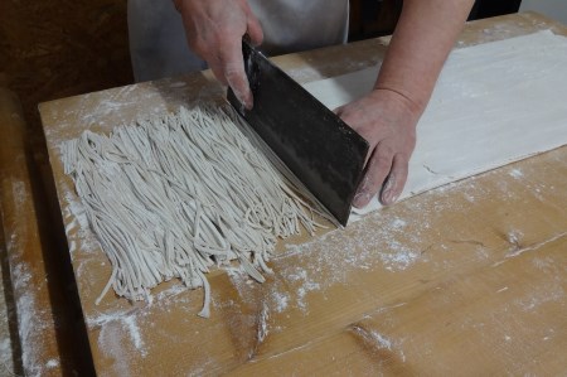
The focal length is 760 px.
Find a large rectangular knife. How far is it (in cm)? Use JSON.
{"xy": [304, 135], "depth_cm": 105.3}
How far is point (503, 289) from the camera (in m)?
0.96
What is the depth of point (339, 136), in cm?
98.8
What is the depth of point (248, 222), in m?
1.00
